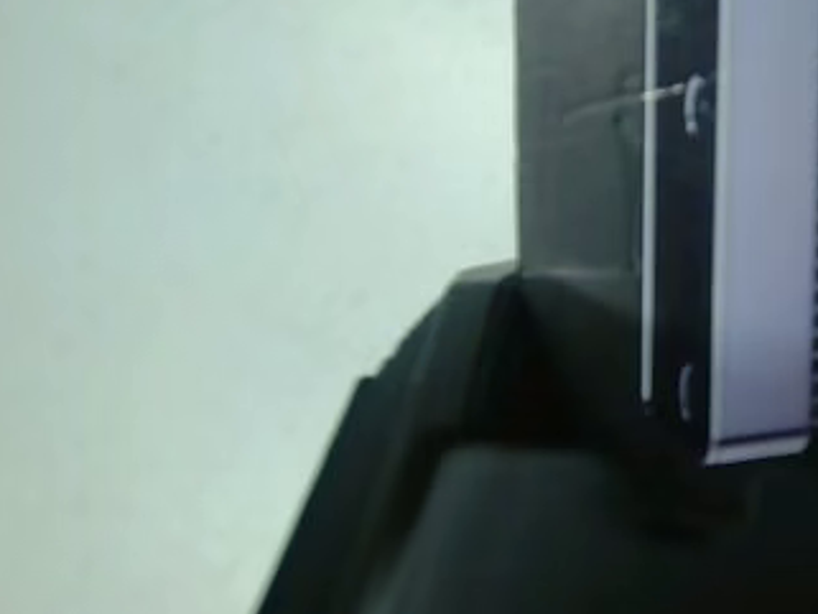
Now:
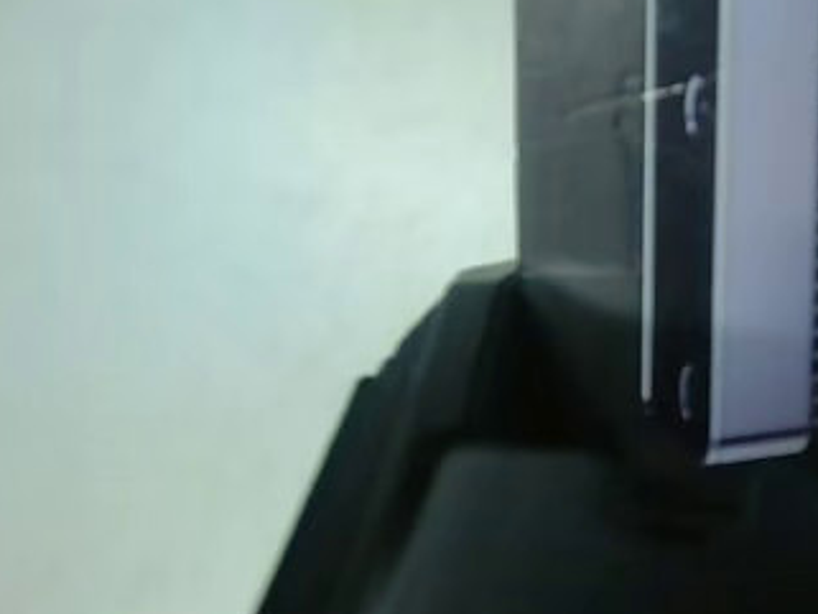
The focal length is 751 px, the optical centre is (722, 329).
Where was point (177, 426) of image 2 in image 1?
[460, 210]
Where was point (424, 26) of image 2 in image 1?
out of view
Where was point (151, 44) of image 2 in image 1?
out of view
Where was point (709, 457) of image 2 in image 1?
moved
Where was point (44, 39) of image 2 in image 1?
out of view
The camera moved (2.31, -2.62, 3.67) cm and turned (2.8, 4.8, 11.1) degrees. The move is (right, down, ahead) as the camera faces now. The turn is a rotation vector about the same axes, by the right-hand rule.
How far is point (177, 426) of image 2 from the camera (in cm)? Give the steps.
Match in image 1: (460, 210)
Lens distortion: small
With the camera's turn undone = (460, 210) rotated by (-2.8, -4.8, -11.1) degrees = (374, 304)
Parallax in x = 374 - 177 = 197 px
Pixels from centre = 374 - 722 = -348 px
Depth = (focal length * move right - pixels from centre * move ahead) / parallax = (751 * 2.31 - (-348) * 3.67) / 197 = (1734.81 - (-1277.16)) / 197 = 3011.97 / 197 = 15.3 cm
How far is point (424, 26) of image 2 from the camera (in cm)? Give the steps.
Match in image 1: out of view, so can't triangulate
Depth by eye ~ 15.8 cm
